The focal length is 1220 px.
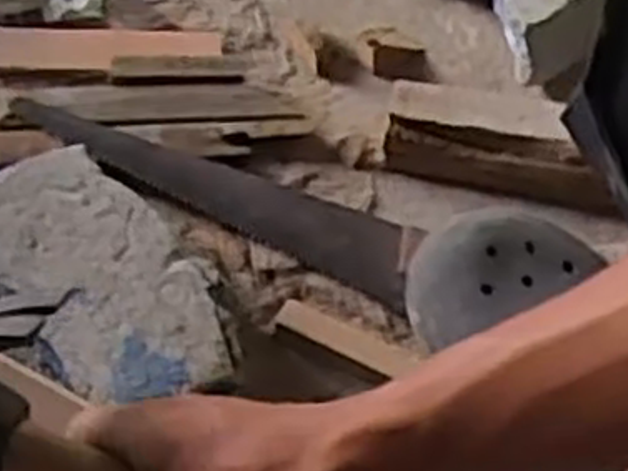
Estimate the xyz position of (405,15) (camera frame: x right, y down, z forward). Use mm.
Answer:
(69, -167, 931)

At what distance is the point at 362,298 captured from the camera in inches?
30.46

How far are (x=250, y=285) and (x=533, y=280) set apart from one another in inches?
7.33

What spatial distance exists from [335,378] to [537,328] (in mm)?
365

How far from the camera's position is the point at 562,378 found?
0.378 metres

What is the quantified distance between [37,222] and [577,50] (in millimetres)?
401

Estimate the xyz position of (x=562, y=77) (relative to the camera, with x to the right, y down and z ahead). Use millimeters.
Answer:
(178, -114, 895)

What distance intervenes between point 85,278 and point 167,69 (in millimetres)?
217

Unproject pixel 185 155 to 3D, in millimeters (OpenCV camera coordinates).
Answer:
(-88, -55, 830)

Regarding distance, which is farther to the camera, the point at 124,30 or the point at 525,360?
the point at 124,30

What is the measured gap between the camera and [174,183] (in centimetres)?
82.0

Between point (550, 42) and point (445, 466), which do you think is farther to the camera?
point (550, 42)

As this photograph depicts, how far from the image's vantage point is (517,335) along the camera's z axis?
39.1 centimetres

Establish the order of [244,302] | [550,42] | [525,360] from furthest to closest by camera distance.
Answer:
1. [550,42]
2. [244,302]
3. [525,360]

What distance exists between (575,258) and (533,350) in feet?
1.083

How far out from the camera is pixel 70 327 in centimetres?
67.9

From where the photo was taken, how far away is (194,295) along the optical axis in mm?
698

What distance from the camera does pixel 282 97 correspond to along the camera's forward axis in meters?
0.866

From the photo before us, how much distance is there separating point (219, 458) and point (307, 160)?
439 mm

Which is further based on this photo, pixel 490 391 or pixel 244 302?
pixel 244 302

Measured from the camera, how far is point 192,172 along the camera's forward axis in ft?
2.699

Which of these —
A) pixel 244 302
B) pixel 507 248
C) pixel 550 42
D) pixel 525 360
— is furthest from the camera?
pixel 550 42

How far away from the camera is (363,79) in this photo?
904mm
